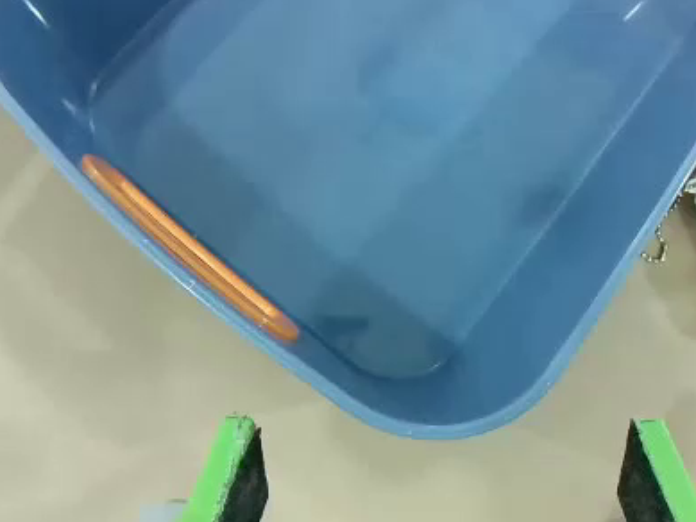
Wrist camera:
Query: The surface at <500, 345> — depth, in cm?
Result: About 20.6 cm.
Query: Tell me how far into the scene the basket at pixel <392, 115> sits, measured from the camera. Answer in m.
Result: Around 0.256 m.
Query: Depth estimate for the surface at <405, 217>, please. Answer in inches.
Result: 9.9 in or so.
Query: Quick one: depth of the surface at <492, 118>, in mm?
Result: Looks like 257 mm.
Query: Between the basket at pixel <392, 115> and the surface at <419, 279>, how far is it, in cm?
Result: About 6.7 cm apart.
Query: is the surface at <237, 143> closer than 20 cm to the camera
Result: No.
